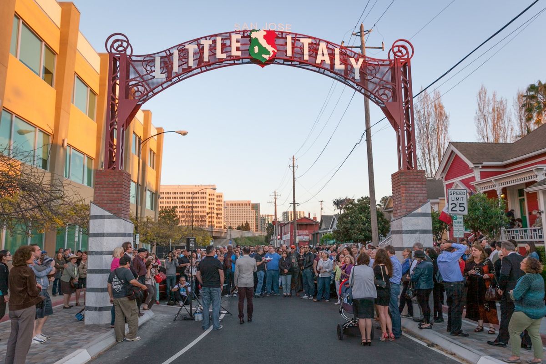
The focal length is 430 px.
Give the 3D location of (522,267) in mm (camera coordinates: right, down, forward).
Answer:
(3993, 1372, 6887)

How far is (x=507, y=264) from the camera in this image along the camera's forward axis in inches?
308

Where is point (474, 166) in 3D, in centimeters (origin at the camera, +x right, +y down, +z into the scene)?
(1202, -91, 2564)

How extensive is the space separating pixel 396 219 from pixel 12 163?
1020 cm

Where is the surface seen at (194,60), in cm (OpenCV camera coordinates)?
(-234, -365, 1289)

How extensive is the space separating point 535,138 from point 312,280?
54.3 feet

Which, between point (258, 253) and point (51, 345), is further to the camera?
point (258, 253)

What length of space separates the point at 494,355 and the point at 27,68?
798 inches

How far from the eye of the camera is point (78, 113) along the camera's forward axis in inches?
971

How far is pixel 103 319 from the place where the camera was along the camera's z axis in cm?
1083

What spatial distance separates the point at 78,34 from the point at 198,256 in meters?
14.4

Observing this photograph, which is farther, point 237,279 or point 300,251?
point 300,251

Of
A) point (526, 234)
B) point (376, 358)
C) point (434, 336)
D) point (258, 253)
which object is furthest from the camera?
point (526, 234)

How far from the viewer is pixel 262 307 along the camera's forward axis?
1394 centimetres

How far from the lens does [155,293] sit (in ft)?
47.0

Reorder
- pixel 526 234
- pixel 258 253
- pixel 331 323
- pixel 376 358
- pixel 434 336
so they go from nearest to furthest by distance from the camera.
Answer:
pixel 376 358 → pixel 434 336 → pixel 331 323 → pixel 258 253 → pixel 526 234

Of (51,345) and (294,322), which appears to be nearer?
(51,345)

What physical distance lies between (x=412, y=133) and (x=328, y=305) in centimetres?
628

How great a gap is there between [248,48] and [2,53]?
9985mm

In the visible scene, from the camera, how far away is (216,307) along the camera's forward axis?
10.4 meters

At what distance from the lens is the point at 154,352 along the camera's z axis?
806 cm

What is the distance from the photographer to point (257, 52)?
42.4ft

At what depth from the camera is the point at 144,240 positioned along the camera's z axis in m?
33.7
